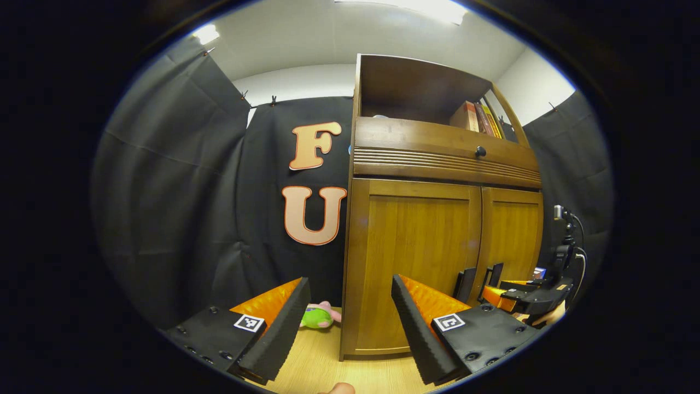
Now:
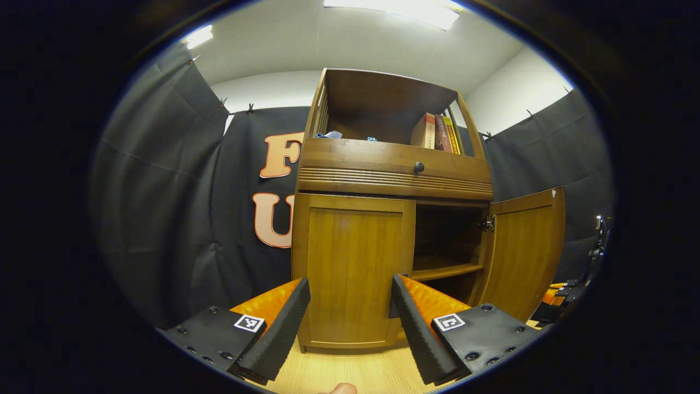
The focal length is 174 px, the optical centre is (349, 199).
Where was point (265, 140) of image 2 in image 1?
[293, 131]
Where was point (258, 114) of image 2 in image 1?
[282, 105]
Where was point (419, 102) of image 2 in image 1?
[456, 89]
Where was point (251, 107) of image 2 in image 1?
[274, 99]
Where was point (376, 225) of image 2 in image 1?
[444, 214]
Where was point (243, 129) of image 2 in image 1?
[267, 122]
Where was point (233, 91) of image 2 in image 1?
[251, 87]
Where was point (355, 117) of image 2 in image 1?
[390, 105]
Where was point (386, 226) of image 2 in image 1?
[454, 215]
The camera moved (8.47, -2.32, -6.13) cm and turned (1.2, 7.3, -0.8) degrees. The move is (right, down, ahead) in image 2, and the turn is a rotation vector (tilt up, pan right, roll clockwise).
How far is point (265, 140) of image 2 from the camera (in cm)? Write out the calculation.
In image 1: (293, 131)
Lens distortion: too large to triangulate
Depth by eye ≈ 94.8 cm
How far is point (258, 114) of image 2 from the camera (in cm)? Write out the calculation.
In image 1: (282, 105)
Lens distortion: too large to triangulate
Depth by eye ≈ 98.9 cm
